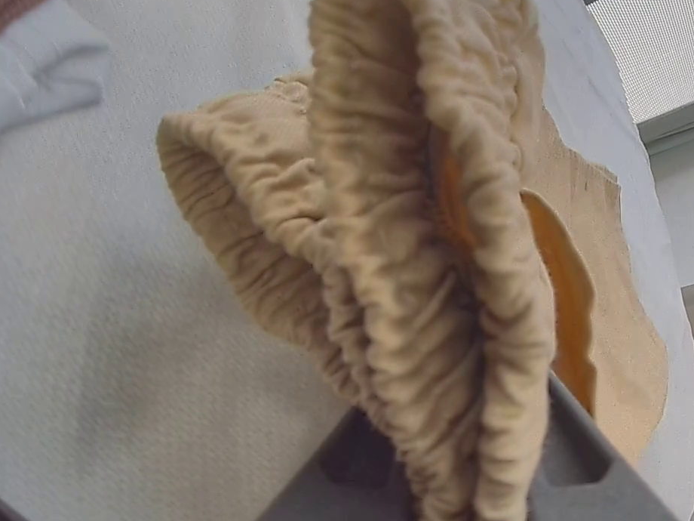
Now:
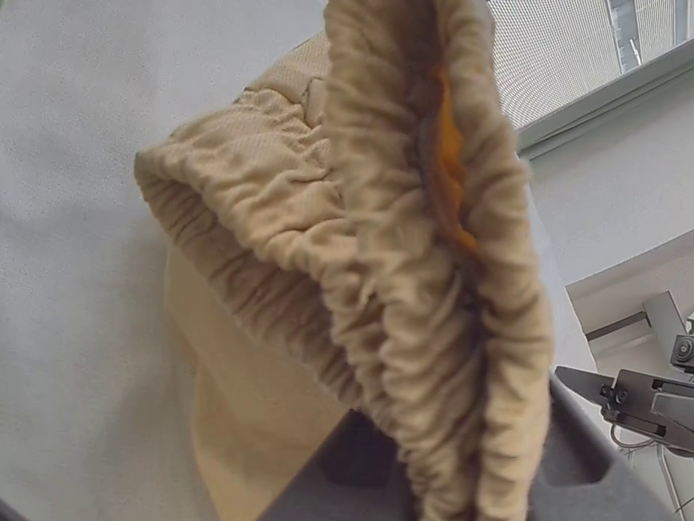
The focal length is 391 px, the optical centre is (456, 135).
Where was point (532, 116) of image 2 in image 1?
[650, 113]
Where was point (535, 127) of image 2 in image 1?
[654, 124]
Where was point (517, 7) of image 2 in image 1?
[639, 2]
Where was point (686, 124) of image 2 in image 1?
out of view
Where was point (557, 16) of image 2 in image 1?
[685, 11]
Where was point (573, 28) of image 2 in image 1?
out of view
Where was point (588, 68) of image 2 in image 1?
out of view
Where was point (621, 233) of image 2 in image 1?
out of view
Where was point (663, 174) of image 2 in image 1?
out of view
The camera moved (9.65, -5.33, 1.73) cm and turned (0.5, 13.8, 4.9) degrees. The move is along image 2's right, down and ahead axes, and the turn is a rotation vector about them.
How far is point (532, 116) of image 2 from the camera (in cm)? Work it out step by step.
Match in image 1: (650, 113)
Lens distortion: too large to triangulate
Depth ≈ 211.7 cm
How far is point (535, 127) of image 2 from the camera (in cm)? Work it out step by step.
Match in image 1: (654, 124)
Lens distortion: too large to triangulate
Depth ≈ 209.6 cm
